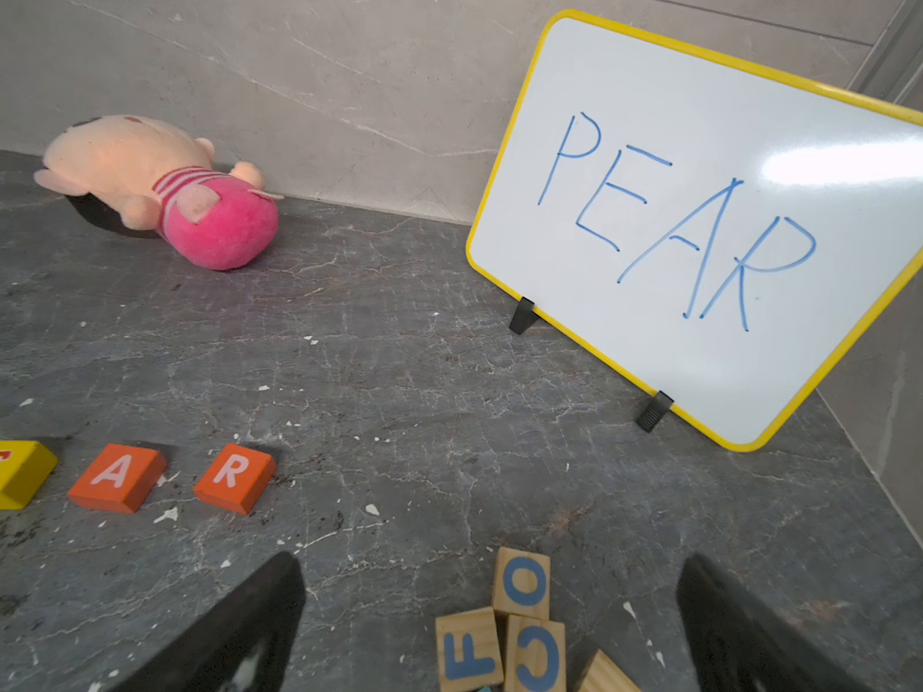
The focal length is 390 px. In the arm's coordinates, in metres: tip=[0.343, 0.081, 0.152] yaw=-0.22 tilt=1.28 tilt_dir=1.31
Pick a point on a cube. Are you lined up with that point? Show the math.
Cube: pixel (520, 597)
Where the gripper would land if it went straight down: (458, 674)
Offset right in the picture ≈ 0.030 m
Offset up in the picture ≈ 0.031 m
Picture right, in the arm's axes = (cos(yaw), sin(yaw)) = (cos(-0.22), sin(-0.22)) = (0.976, -0.218)
Picture up, in the arm's axes = (-sin(yaw), cos(yaw)) = (0.218, 0.976)
Move = offset right · picture right + offset up · picture up = 0.030 · (0.976, -0.218) + 0.031 · (0.218, 0.976) = (0.036, 0.024) m
Goal = tip + move = (0.343, 0.081) + (0.036, 0.024) = (0.379, 0.105) m
Distance to move = √(0.036² + 0.024²) = 0.043 m
Lined up (within 0.02 m)? 0.043 ≥ 0.02, so no
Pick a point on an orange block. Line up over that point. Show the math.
Orange block: pixel (230, 486)
Where the gripper would land if it went straight down: (458, 674)
Offset right in the picture ≈ -0.138 m
Offset up in the picture ≈ 0.075 m
Picture right, in the arm's axes = (cos(yaw), sin(yaw)) = (cos(-0.22), sin(-0.22)) = (0.976, -0.218)
Picture up, in the arm's axes = (-sin(yaw), cos(yaw)) = (0.218, 0.976)
Move = offset right · picture right + offset up · picture up = -0.138 · (0.976, -0.218) + 0.075 · (0.218, 0.976) = (-0.118, 0.103) m
Goal = tip + move = (0.343, 0.081) + (-0.118, 0.103) = (0.225, 0.184) m
Distance to move = √((-0.118)² + 0.103²) = 0.157 m
Lined up before moving (within 0.02 m)? 0.157 ≥ 0.02, so no
